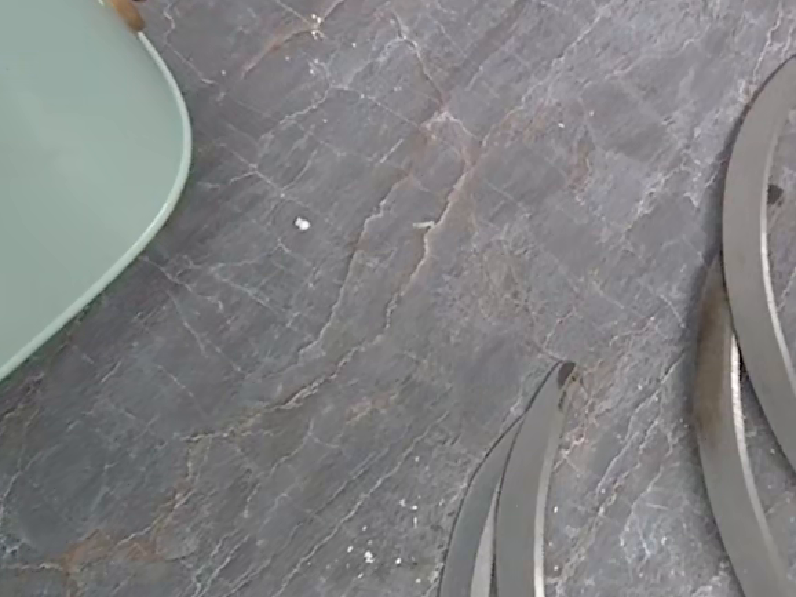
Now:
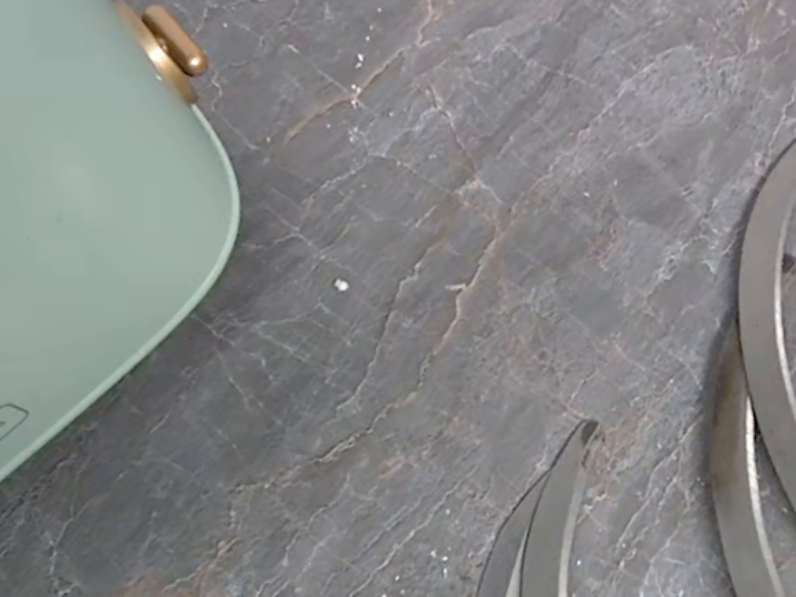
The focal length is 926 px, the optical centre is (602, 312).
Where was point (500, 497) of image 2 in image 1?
[472, 442]
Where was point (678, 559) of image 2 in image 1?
[660, 504]
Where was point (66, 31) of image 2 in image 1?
out of view
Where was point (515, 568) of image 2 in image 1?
[489, 517]
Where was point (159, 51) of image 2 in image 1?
out of view
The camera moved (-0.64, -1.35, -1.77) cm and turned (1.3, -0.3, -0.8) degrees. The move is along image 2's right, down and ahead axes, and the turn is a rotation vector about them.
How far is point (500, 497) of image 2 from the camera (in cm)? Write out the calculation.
Match in image 1: (472, 442)
Lens distortion: small, but non-square pixels can throw off triangulation
Depth by eye ≈ 32.1 cm
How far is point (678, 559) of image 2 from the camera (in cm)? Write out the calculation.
Match in image 1: (660, 504)
Lens distortion: small, but non-square pixels can throw off triangulation
Depth by eye ≈ 31.4 cm
